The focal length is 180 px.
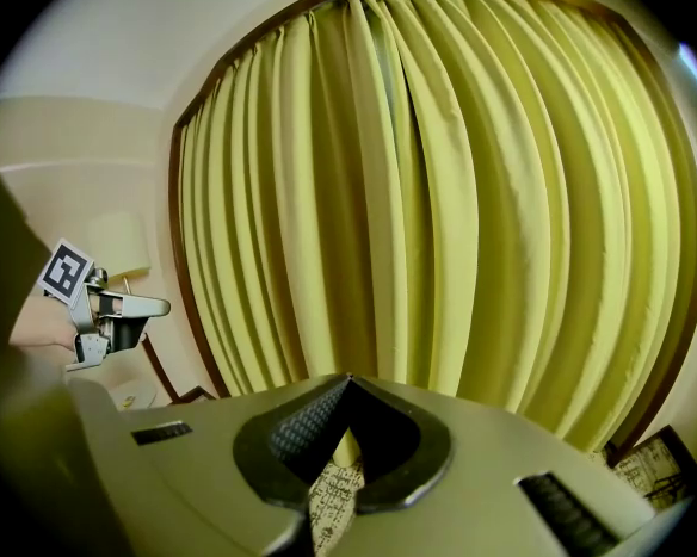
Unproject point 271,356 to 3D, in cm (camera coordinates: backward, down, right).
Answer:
(-81.2, 38.3, -38.1)

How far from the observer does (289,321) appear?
28.04 inches

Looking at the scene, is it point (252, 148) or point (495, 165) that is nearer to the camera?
point (495, 165)

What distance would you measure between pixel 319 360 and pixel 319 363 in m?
0.01

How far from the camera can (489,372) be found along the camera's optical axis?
0.47 meters

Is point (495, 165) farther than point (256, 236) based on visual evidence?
No

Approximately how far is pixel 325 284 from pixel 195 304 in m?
1.03

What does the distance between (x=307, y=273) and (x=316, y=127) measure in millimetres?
510

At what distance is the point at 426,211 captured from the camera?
0.47m

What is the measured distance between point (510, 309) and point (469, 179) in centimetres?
38.1

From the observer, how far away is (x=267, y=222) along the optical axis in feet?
2.13

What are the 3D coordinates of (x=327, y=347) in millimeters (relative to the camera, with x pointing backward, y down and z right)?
(-616, 247, -75)

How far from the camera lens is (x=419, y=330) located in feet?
1.82

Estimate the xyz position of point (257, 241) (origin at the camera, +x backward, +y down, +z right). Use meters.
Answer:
(-0.713, -0.158, -0.389)

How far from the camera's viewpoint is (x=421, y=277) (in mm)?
518

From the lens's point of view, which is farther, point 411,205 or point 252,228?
point 252,228

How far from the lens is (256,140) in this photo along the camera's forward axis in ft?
1.95

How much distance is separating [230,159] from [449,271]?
3.327 feet

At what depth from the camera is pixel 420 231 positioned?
0.49m

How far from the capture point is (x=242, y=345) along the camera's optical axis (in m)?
0.90

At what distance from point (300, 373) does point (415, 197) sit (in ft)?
2.78
